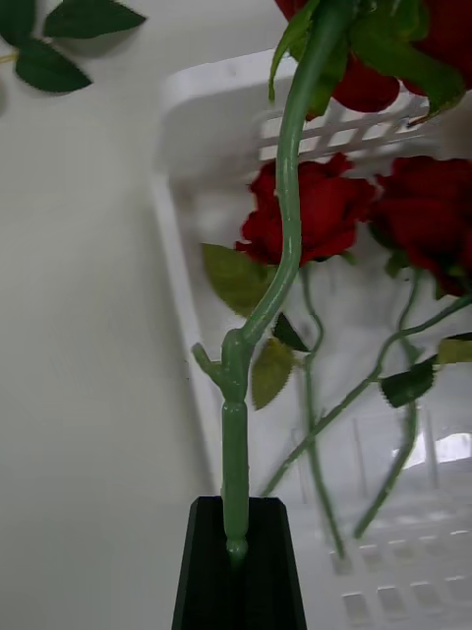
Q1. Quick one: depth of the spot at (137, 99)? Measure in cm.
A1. 29.8 cm

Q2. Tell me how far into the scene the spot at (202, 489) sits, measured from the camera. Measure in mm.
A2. 335 mm

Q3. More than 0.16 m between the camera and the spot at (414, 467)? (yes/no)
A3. Yes

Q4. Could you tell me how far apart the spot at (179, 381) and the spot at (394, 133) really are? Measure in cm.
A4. 24.7 cm

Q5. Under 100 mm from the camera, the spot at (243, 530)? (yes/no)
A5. Yes

